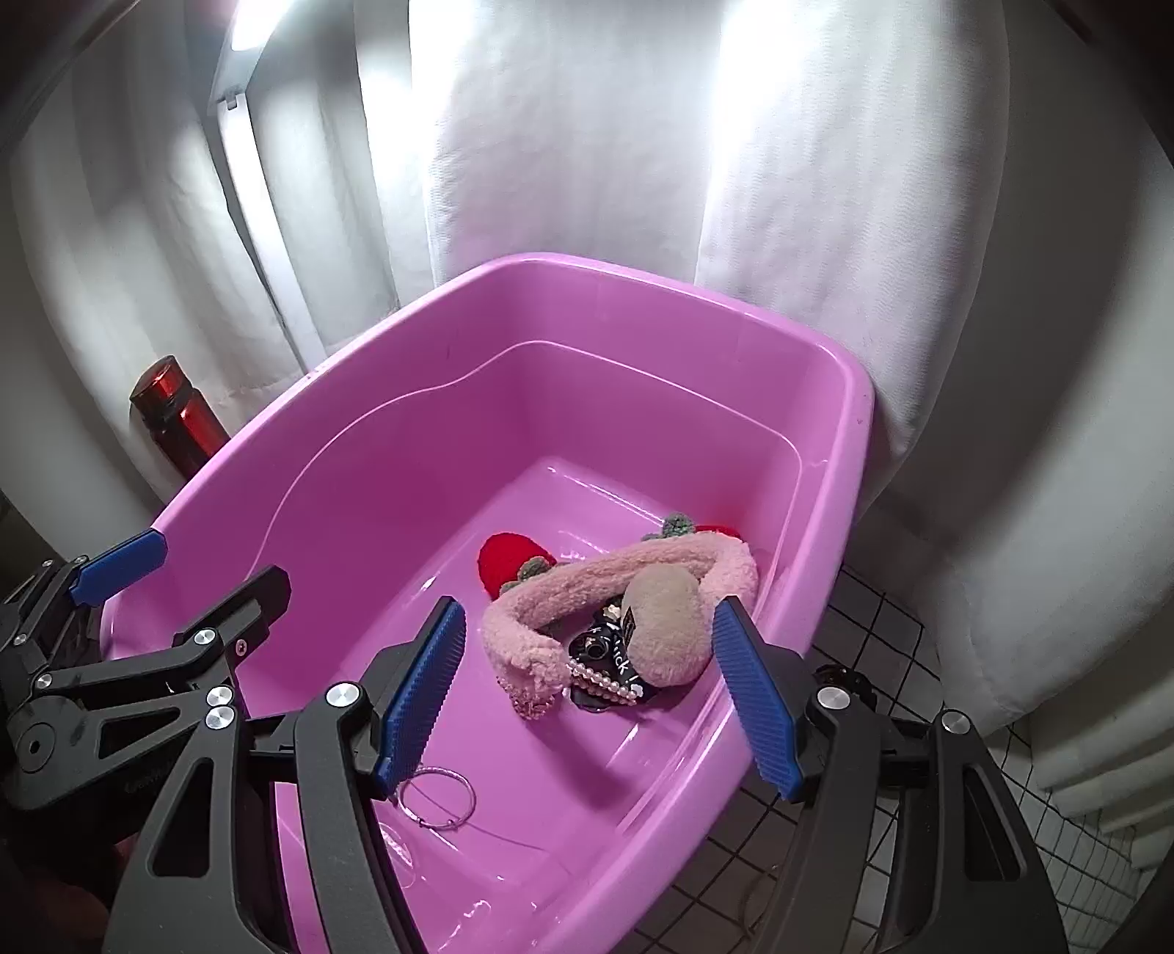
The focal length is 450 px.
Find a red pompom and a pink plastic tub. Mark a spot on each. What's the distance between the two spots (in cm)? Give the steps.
Red pompom: pixel (503, 555), depth ≈ 30.8 cm
Pink plastic tub: pixel (564, 402), depth ≈ 34.0 cm
Difference in the image plane ≈ 12.0 cm
Depth difference = 34.0 − 30.8 = 3.2 cm
Total distance = √(difference in the image plane² + depth difference²) = √(12.0² + 3.2²) = 12.4 cm
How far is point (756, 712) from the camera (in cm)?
8.2
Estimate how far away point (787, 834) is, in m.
0.210
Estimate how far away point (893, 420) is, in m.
0.187
